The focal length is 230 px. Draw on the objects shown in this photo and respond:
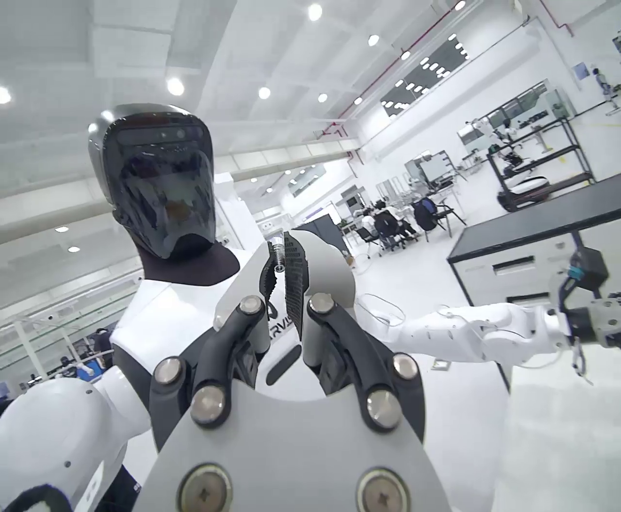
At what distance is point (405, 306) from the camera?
8.805ft

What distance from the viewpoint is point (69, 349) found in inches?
165.63

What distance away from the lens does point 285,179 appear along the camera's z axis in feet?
20.899

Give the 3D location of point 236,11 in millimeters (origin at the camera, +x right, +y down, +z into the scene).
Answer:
(-734, -2851, 2573)

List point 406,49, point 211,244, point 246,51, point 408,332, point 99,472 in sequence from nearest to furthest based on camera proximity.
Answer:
point 99,472 → point 211,244 → point 408,332 → point 246,51 → point 406,49

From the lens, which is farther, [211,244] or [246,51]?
[246,51]

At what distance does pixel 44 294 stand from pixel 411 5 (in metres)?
8.488

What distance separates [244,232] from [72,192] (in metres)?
2.626

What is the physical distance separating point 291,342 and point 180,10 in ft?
11.954

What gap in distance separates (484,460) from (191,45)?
14.656 feet

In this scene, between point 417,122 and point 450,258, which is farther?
point 417,122

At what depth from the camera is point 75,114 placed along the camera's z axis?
2783mm

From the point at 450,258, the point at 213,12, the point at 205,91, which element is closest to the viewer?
the point at 450,258

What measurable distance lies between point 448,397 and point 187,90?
4.535 m

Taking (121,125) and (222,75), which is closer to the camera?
(121,125)

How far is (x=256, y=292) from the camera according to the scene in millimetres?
94

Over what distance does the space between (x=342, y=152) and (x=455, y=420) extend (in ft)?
20.882

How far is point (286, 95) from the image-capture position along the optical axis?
14.235 feet

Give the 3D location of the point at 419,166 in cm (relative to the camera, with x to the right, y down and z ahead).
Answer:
(264.1, -183.4, 493.1)

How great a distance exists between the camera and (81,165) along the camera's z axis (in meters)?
3.444

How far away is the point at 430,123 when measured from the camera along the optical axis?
4.837 meters

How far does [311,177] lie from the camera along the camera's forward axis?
21.008ft

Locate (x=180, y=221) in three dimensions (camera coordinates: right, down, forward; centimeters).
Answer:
(-17.9, -4.3, 35.1)
